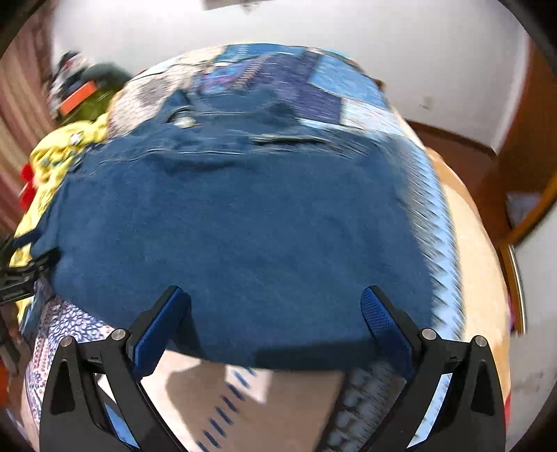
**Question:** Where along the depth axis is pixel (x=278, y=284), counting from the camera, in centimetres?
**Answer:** 12.5 centimetres

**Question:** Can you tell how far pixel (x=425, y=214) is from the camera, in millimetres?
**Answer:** 161 millimetres

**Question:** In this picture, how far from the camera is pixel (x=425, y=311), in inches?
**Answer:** 4.3 inches

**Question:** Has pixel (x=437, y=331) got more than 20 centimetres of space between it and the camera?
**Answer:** Nope

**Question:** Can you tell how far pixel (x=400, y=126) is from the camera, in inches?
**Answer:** 13.4 inches

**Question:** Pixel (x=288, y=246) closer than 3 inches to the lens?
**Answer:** Nope

